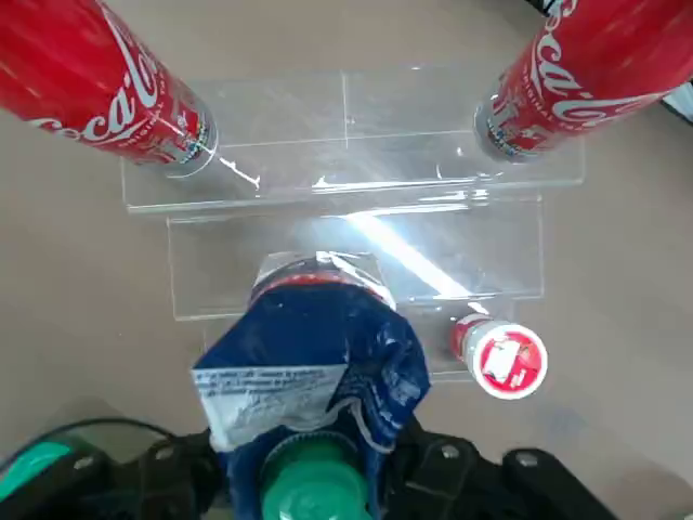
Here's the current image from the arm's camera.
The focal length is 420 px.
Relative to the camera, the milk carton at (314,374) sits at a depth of 97 millimeters.
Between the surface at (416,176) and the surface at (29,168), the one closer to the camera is the surface at (416,176).
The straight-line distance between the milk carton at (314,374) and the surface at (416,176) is 192 millimeters.
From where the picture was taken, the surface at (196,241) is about 409 millimeters away.
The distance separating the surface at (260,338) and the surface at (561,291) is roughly 390 millimeters.
